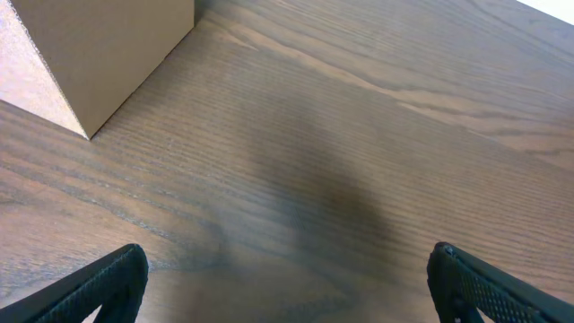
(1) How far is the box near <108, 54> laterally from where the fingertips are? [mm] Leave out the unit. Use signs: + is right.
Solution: -103
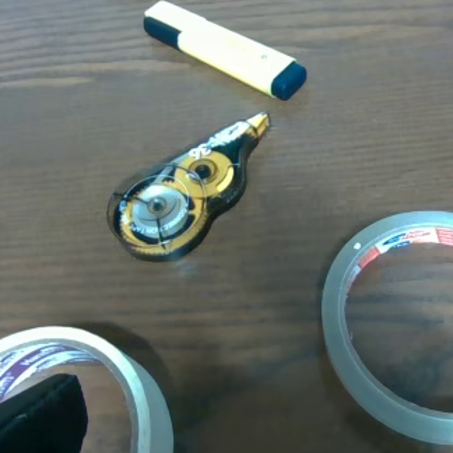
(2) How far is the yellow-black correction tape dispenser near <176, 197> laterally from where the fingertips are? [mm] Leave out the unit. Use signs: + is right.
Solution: -53
